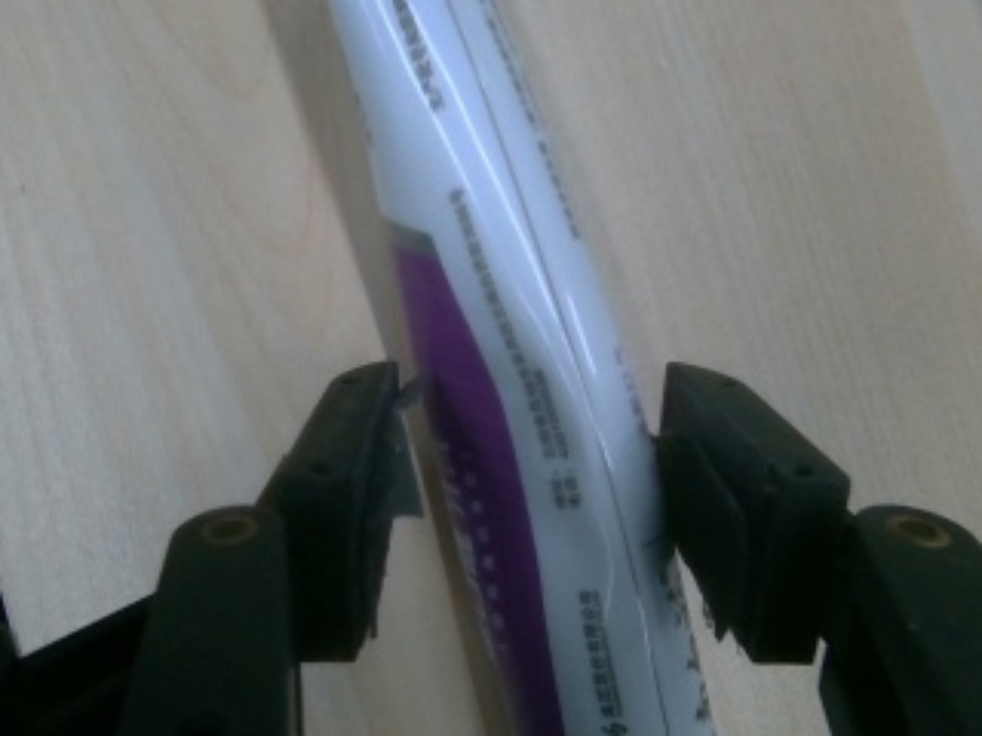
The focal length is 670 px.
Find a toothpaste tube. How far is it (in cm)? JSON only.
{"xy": [510, 381], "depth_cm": 9.2}
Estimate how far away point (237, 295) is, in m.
0.12
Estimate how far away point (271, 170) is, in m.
0.12
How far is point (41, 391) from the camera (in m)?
0.12
